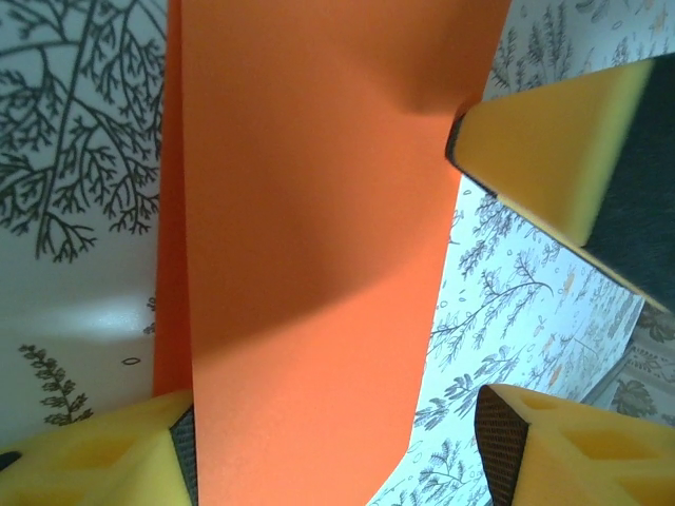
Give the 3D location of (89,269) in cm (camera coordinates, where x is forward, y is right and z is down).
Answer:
(7.1, -4.4, 0.3)

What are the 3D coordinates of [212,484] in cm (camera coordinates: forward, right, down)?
(10.1, -3.2, 5.7)

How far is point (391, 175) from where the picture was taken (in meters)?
0.112

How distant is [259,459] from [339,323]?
0.043 metres

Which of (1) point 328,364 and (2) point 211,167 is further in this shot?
(1) point 328,364

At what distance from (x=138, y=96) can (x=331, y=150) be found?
0.138 ft

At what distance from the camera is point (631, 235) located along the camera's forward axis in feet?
0.254

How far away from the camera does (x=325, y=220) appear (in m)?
0.102

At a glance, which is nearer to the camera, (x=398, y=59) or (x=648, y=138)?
(x=648, y=138)

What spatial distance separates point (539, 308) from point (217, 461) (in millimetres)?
212

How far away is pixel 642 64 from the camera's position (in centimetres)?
7.2

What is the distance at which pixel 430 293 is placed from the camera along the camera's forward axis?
14.9cm

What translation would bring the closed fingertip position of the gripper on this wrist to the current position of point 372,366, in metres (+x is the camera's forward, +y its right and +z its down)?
(0.046, 0.009, 0.004)

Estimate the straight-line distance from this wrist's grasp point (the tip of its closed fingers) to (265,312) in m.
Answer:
0.029

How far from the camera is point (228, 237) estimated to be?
8.6 centimetres

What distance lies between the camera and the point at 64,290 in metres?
0.069

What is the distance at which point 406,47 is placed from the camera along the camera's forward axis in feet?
0.329

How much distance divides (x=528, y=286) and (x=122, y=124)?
0.692 ft

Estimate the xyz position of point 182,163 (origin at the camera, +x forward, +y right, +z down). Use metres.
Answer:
(0.075, -0.029, -0.017)

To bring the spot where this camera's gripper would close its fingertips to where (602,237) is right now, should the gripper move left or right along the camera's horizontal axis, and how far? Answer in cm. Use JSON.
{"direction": "right", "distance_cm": 4.9}

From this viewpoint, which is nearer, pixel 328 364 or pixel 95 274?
pixel 95 274

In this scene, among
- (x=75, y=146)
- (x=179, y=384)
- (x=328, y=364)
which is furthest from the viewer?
(x=328, y=364)

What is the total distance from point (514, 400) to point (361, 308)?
54 millimetres

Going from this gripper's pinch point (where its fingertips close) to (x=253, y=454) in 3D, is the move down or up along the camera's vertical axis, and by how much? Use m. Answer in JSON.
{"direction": "down", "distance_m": 0.020}

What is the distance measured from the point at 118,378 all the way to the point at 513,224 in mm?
161

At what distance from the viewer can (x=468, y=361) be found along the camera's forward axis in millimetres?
200

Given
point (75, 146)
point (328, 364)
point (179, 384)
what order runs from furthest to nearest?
point (328, 364) > point (179, 384) > point (75, 146)
